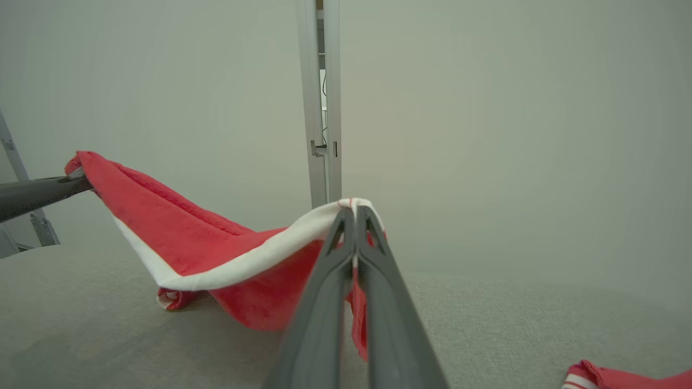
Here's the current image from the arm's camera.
Of the point at (416,42) and the point at (593,257), the camera is closer to the point at (416,42).
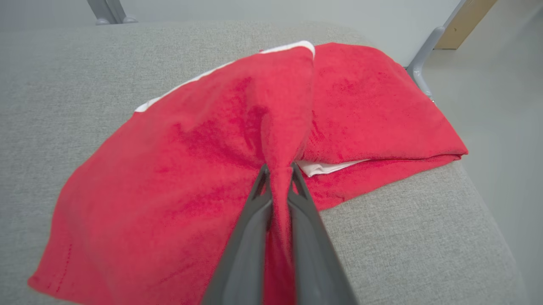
Of the point at (346,142) and the point at (355,272), the camera is closer to the point at (355,272).
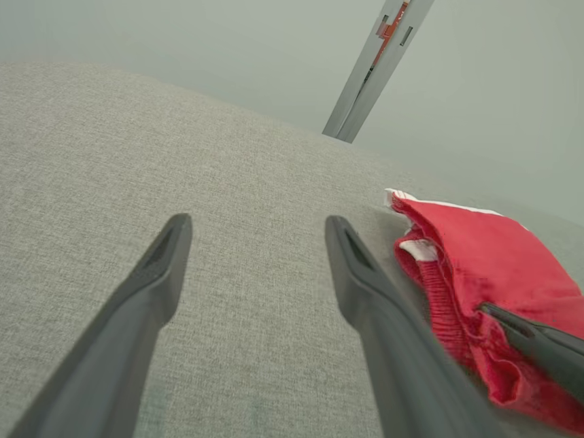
Of the point at (151,47) and the point at (4,85), the camera is closer to the point at (4,85).
